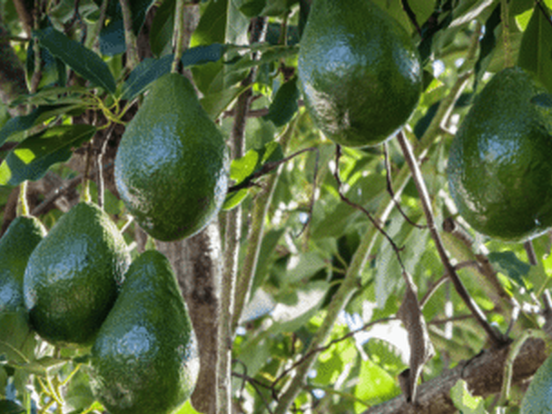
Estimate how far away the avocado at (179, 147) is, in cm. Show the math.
Edge pixels: (171, 73), (171, 242)
Real size ≈ 11.9 cm
Size in the image = 242 − 73 = 169 px
Focal length ≈ 2870 px
Distance = focal length × real size ÷ size in the image = 2870 × 11.9 ÷ 169 = 202.1 cm
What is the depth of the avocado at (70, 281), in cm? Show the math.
Edge pixels: (77, 203), (76, 343)
Real size ≈ 10.2 cm
Size in the image = √((77 − 76)² + (343 − 203)²) = 140 px
Distance = focal length × real size ÷ size in the image = 2870 × 10.2 ÷ 140 = 209.1 cm
